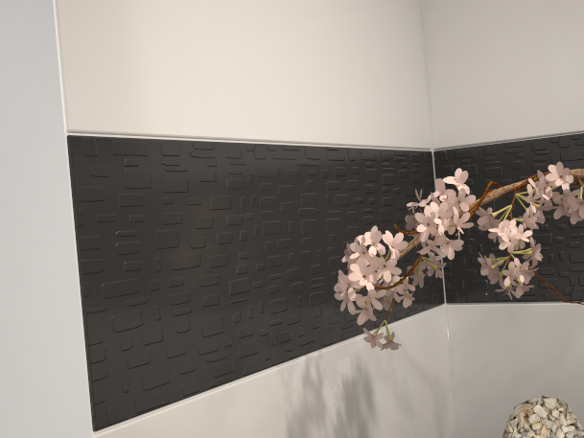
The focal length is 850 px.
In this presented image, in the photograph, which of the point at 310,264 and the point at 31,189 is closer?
the point at 31,189

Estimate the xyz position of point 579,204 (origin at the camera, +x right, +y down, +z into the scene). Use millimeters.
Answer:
(373, -19, 1115)

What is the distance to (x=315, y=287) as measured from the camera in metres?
1.15

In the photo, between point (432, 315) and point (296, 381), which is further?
point (432, 315)

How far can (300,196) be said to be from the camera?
1.13 m

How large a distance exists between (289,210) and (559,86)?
590 millimetres

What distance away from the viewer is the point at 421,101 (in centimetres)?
151

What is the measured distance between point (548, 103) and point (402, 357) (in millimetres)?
491

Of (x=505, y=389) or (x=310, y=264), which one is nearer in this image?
(x=310, y=264)

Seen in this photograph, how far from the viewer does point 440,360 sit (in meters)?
1.51

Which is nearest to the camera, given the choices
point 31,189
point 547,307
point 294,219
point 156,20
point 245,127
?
point 31,189

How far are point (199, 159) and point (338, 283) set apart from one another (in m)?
0.22

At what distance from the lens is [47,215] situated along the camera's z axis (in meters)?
0.80

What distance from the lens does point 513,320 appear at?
1486 mm

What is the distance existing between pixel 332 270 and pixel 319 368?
0.14 meters

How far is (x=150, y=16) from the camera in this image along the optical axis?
89 centimetres

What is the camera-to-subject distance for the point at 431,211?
1034mm

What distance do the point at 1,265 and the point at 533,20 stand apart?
100cm

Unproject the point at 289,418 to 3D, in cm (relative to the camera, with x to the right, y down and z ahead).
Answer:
(0, 25, 107)

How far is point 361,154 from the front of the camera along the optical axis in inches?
51.0

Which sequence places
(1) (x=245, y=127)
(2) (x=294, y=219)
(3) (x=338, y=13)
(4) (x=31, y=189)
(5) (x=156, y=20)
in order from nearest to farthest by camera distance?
(4) (x=31, y=189)
(5) (x=156, y=20)
(1) (x=245, y=127)
(2) (x=294, y=219)
(3) (x=338, y=13)

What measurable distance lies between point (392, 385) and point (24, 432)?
2.16 feet

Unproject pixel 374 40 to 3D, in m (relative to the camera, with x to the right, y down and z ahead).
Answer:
(0.13, -0.28, 1.36)
